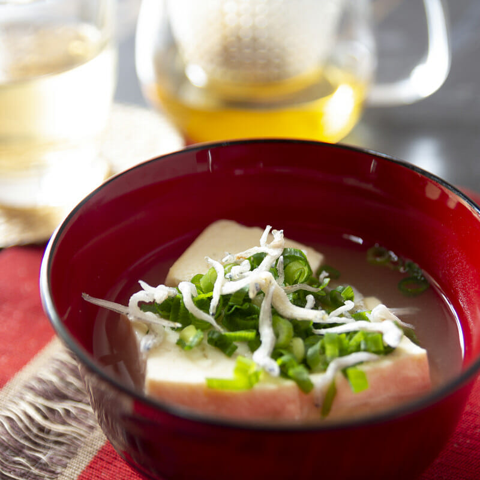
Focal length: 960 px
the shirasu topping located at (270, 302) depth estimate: 223 millimetres
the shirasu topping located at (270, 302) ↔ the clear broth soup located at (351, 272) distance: 50 millimetres
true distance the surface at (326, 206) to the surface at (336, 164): 17 millimetres
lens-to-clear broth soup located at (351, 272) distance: 266 millimetres
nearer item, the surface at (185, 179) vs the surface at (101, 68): The surface at (185, 179)
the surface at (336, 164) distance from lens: 263 millimetres
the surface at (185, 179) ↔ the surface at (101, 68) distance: 86 millimetres
